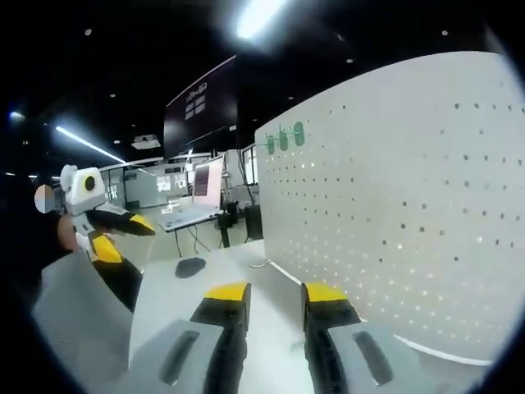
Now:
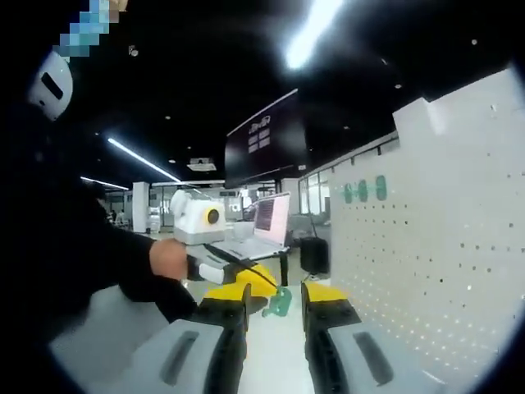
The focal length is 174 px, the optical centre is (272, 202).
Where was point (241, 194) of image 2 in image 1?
[186, 169]
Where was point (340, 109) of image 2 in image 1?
[286, 81]
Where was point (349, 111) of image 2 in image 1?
[296, 82]
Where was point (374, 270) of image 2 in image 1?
[300, 218]
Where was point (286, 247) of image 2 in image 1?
[222, 210]
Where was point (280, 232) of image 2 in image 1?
[215, 196]
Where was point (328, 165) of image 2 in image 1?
hidden
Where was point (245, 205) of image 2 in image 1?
[190, 180]
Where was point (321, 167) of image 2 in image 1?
hidden
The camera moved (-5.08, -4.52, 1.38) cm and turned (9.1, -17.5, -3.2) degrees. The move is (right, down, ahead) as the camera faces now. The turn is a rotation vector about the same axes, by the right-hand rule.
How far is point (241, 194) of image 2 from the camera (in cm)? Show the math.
Match in image 1: (186, 169)
Lens distortion: too large to triangulate
Depth ≈ 544.8 cm
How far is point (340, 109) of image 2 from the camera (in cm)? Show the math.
Match in image 1: (286, 81)
Lens distortion: too large to triangulate
Depth ≈ 254.1 cm
